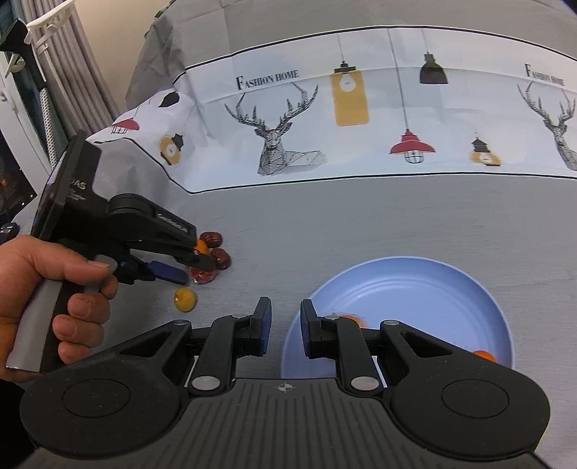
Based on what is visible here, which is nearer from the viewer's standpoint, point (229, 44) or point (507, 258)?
point (507, 258)

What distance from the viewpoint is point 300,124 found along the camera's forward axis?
0.482 metres

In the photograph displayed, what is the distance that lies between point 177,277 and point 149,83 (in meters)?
0.614

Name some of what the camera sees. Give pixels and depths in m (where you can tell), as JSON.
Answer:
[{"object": "blue plate", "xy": [414, 281], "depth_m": 0.244}, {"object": "white rack", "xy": [53, 15]}]

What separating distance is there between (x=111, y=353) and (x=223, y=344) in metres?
0.035

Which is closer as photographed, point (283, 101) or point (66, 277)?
point (66, 277)

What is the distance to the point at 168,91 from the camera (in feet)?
1.791

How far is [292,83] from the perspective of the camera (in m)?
0.468

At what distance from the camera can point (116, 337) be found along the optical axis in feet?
0.945

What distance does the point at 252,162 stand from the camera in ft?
1.646

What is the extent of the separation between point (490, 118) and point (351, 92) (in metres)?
0.281

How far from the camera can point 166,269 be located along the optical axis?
29.0cm

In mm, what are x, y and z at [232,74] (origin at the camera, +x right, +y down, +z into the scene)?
(-112, -346, 476)

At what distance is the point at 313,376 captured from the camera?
0.209 m

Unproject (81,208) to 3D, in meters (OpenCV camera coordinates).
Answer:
(-0.147, -0.023, 0.152)

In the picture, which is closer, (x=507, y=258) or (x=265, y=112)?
(x=507, y=258)

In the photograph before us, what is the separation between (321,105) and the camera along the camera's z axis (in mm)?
463

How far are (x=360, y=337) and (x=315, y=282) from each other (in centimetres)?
20.6
